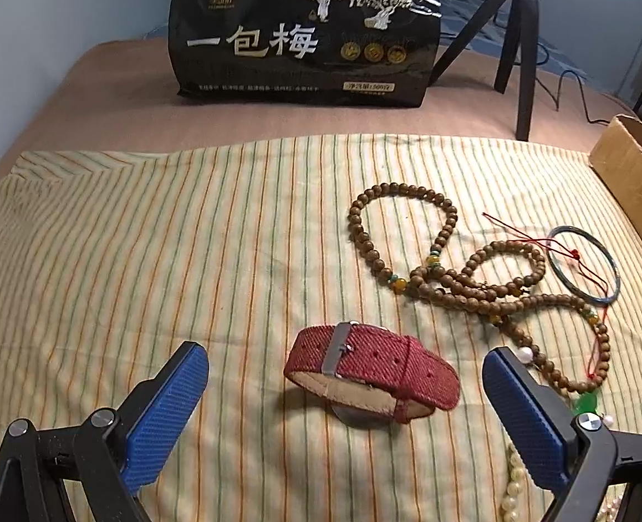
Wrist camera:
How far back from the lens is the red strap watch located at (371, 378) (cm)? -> Maybe 9.7 centimeters.
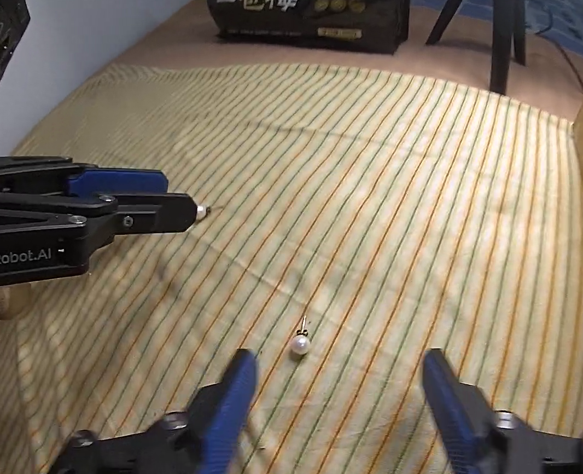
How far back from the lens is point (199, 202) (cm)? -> Maybe 20.2 centimeters.
